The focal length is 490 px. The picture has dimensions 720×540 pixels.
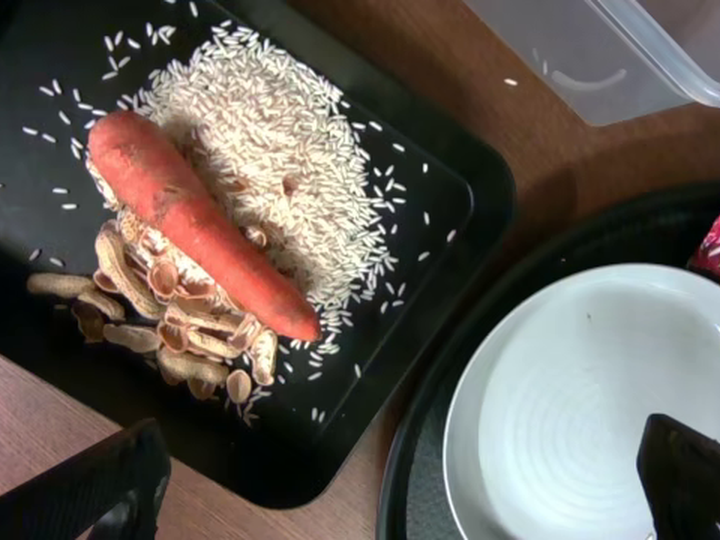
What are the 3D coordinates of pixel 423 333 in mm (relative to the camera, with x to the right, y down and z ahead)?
(31, 31, 233)

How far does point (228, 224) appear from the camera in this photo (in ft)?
0.73

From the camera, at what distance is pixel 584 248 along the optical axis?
240 millimetres

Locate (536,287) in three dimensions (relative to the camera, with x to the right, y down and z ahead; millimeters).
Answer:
(91, 9, 243)

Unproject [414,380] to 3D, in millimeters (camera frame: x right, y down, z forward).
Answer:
(29, 58, 256)

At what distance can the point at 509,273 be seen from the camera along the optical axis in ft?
0.77

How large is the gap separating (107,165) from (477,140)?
0.15 m

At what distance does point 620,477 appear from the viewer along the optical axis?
0.836ft

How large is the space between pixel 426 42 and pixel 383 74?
1.68 inches

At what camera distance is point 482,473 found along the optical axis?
25.5 cm

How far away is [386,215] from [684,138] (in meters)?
0.17

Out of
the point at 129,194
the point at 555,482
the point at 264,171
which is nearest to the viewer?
the point at 129,194

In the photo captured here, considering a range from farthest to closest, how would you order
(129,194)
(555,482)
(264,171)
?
(555,482)
(264,171)
(129,194)

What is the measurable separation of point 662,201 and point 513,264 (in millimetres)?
83

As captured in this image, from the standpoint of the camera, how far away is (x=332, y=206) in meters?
0.24

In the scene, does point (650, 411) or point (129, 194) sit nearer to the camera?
point (129, 194)

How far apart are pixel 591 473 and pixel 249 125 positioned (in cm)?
25.5

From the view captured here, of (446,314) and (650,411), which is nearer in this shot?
(446,314)

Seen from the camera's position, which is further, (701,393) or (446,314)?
(701,393)

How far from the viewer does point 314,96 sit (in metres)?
0.24

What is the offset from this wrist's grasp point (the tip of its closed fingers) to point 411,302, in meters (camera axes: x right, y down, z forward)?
(0.018, -0.017, 0.154)

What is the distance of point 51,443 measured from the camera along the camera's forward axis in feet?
0.86

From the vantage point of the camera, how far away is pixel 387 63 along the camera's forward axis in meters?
0.24

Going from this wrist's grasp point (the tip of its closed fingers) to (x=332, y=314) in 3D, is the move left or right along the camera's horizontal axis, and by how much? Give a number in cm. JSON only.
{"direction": "left", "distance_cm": 2.2}

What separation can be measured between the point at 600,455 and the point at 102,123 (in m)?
0.29

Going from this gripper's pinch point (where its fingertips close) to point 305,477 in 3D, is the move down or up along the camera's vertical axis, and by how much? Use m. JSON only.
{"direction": "down", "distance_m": 0.067}

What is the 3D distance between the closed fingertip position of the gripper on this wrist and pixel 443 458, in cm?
17.4
